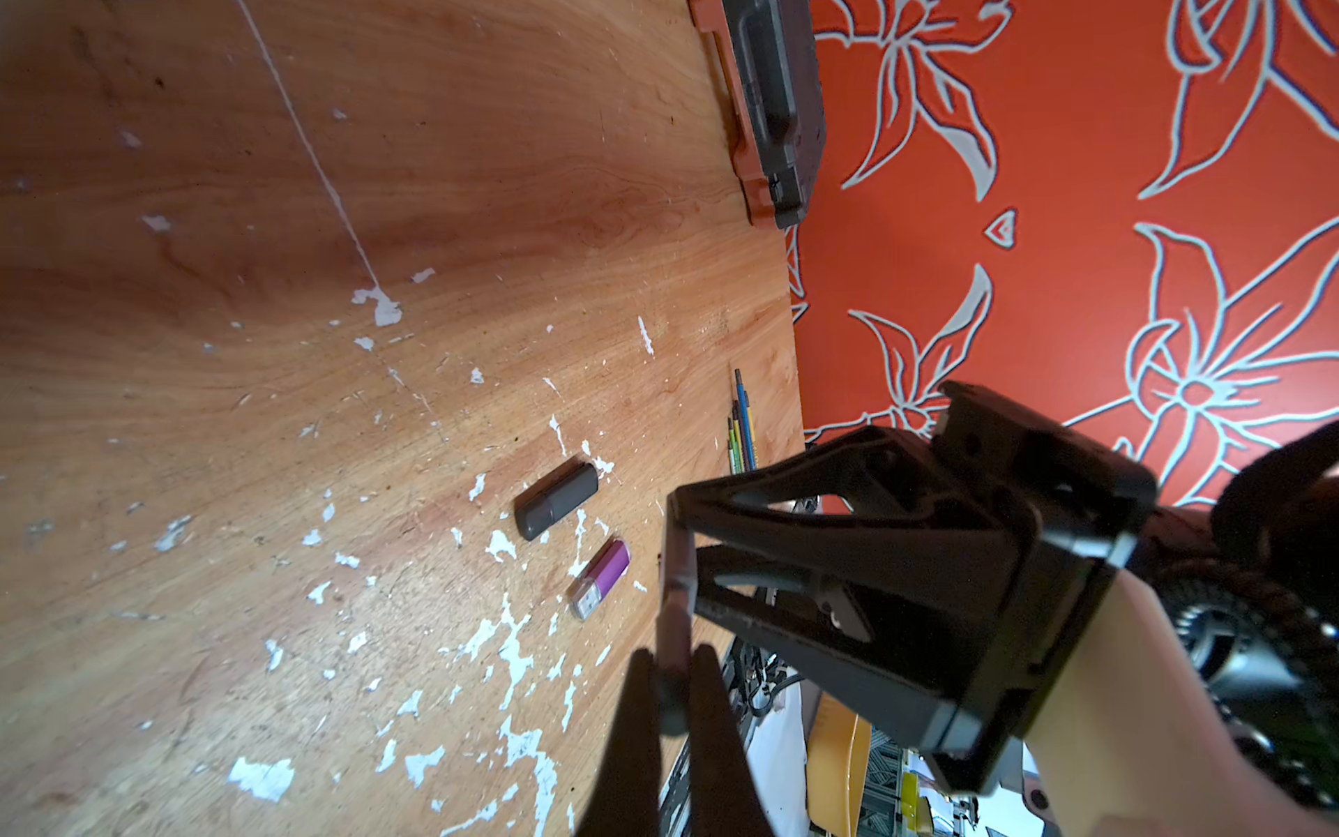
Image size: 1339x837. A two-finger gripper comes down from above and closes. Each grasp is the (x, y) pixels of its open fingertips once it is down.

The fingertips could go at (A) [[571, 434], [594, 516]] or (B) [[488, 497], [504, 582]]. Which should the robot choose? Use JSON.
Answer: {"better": "A", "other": "misses"}

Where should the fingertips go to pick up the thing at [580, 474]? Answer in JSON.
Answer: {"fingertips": [[548, 460], [563, 532]]}

